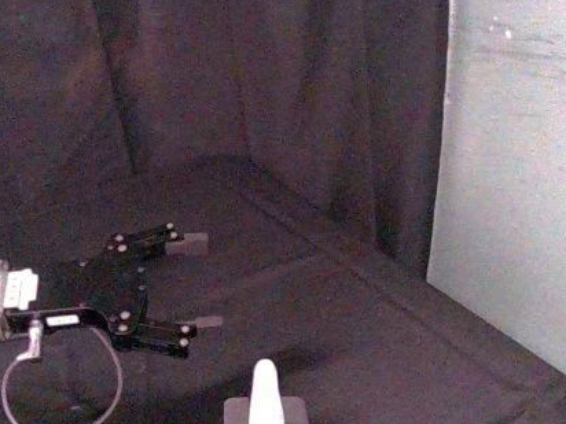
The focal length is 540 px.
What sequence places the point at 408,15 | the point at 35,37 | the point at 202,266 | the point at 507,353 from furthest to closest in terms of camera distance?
the point at 408,15, the point at 35,37, the point at 202,266, the point at 507,353

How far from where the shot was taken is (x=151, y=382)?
461 millimetres

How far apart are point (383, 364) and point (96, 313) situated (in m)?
0.25

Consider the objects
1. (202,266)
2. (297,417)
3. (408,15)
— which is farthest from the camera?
(408,15)

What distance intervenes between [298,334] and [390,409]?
112 millimetres

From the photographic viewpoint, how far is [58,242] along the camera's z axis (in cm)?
68.5

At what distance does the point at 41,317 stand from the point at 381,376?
0.28 meters

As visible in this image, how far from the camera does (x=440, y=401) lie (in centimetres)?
44.0

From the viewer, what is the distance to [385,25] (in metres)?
0.82

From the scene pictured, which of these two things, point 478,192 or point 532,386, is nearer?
point 532,386

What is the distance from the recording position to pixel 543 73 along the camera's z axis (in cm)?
73.4

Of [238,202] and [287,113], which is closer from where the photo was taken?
[238,202]

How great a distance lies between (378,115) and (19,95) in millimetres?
545

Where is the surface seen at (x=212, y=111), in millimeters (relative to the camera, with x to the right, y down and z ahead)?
(-113, -159, 852)

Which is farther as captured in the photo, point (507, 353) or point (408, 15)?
point (408, 15)

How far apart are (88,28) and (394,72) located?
0.46 m

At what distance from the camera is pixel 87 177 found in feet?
2.69

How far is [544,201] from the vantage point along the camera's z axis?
2.585 ft

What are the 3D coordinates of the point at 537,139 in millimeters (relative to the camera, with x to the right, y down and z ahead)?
(343, -99, 769)

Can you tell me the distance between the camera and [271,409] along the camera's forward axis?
0.457 ft

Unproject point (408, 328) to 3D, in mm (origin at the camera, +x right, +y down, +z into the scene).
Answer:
(115, 108, 514)

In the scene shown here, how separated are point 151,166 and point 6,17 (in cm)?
30.4

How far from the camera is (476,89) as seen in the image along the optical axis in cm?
83.0
